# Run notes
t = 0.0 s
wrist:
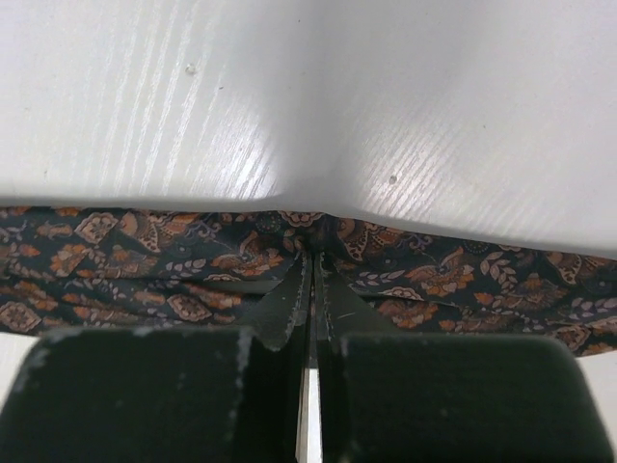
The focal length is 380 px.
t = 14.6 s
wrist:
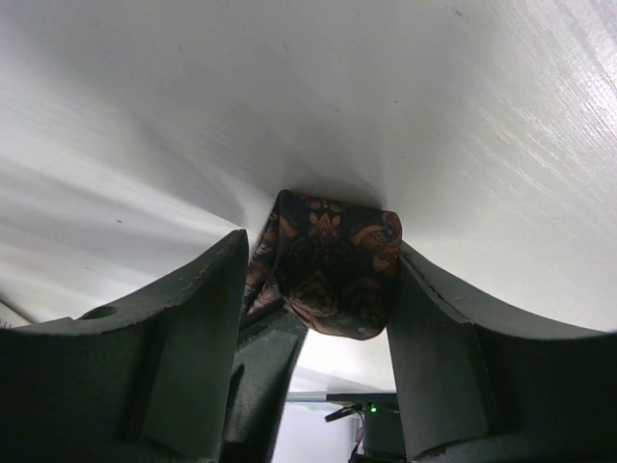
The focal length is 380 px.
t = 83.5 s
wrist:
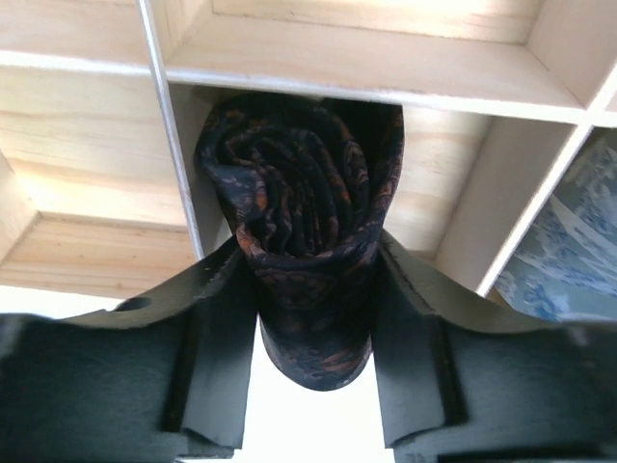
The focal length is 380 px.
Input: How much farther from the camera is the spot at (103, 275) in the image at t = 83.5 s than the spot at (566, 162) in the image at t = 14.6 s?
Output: 7.0 cm
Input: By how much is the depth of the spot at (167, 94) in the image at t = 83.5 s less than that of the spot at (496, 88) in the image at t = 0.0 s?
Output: 3.8 cm
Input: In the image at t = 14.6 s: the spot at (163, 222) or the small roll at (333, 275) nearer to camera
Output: The small roll at (333, 275)
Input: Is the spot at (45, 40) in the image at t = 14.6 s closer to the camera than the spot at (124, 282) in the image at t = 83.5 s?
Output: Yep
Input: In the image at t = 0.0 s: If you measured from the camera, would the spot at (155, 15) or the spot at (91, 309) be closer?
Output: The spot at (155, 15)
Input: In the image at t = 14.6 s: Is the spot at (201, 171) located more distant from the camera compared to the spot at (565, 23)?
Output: Yep
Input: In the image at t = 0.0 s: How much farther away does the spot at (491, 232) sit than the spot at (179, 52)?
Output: 2.6 cm
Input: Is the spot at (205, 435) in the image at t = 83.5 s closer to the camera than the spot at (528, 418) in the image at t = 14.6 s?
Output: Nope
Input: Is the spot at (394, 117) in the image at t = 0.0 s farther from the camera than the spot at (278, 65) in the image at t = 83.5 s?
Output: Yep
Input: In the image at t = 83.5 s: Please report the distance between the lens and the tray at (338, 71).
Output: 10.0 cm
